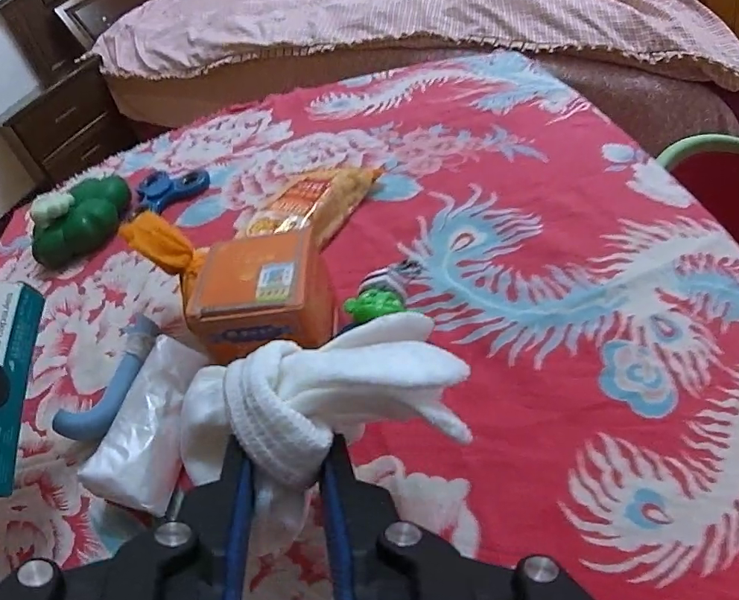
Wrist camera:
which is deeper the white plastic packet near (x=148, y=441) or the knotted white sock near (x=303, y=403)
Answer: The farther one is the white plastic packet.
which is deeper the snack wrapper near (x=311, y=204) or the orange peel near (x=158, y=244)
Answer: The farther one is the snack wrapper.
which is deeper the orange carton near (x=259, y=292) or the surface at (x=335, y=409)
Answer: The farther one is the orange carton near (x=259, y=292).
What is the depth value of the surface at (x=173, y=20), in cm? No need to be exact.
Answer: About 126 cm from the camera.
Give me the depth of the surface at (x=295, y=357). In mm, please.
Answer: 119 mm.
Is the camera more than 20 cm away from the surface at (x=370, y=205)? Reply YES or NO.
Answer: YES
